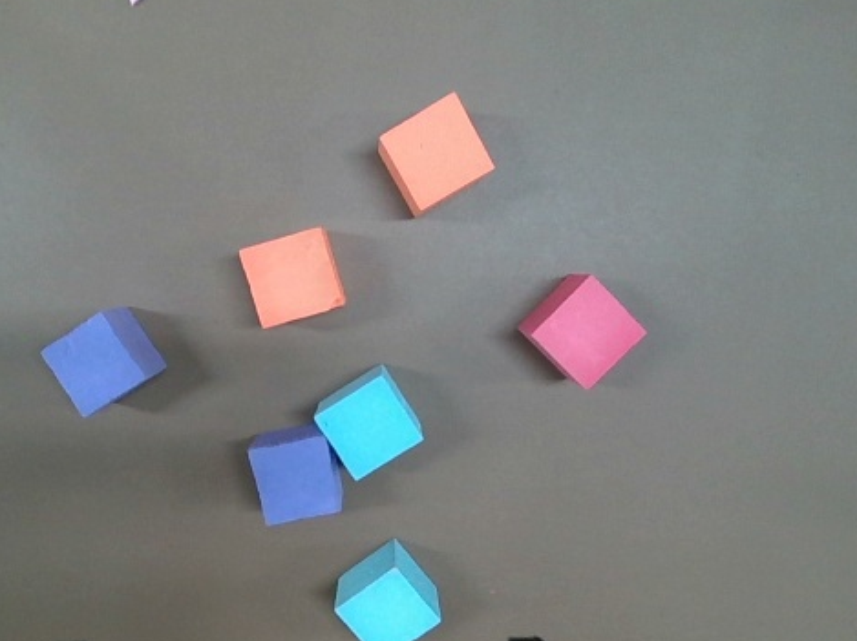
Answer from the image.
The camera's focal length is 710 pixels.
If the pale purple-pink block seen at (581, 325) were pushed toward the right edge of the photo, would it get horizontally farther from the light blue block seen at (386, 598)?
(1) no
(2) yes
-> 2
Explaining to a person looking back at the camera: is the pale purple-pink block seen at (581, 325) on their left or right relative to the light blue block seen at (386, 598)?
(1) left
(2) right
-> 1
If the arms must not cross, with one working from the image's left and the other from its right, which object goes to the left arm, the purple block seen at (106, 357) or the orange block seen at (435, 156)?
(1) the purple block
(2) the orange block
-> 1
